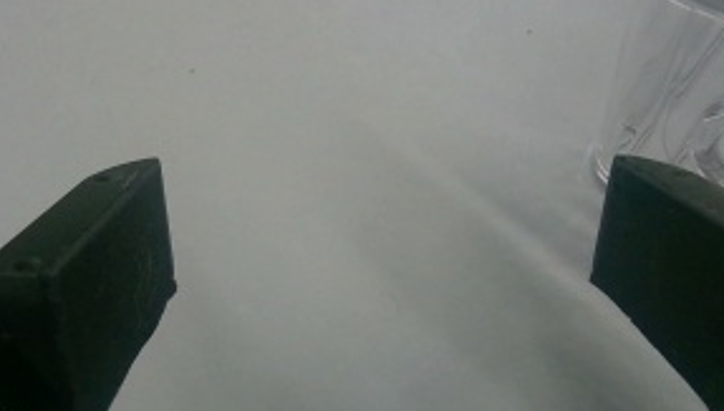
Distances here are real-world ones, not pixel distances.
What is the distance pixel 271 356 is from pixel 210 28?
0.389 feet

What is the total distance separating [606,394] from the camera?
0.121m

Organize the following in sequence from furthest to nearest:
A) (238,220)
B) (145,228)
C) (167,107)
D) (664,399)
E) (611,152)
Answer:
(167,107)
(238,220)
(611,152)
(664,399)
(145,228)

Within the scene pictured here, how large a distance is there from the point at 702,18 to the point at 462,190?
0.078m

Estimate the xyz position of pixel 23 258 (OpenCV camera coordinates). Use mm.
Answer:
(-42, 7, 67)

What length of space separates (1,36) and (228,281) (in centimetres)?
16.4

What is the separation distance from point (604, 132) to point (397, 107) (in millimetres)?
56

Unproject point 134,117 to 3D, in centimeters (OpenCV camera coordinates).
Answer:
(-7.9, -3.1, 18.8)

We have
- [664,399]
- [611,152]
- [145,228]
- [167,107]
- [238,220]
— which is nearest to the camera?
[145,228]

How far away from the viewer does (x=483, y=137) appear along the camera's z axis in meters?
0.151

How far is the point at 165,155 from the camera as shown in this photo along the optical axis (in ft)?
0.586

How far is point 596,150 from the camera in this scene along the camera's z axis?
5.57 inches

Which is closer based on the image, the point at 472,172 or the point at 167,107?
the point at 472,172

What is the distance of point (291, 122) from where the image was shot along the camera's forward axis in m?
0.170

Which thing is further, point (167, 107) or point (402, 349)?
point (167, 107)

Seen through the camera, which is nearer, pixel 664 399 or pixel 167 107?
pixel 664 399

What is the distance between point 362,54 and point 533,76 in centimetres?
5.3

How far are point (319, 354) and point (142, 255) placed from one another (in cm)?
6.5

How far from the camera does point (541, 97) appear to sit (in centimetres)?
15.1

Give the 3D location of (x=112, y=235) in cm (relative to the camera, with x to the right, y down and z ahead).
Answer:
(-3.6, 0.4, 7.9)

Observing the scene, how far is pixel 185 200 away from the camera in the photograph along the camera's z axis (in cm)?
17.0

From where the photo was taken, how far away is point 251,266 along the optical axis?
0.510 feet

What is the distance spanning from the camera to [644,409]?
11.9 centimetres
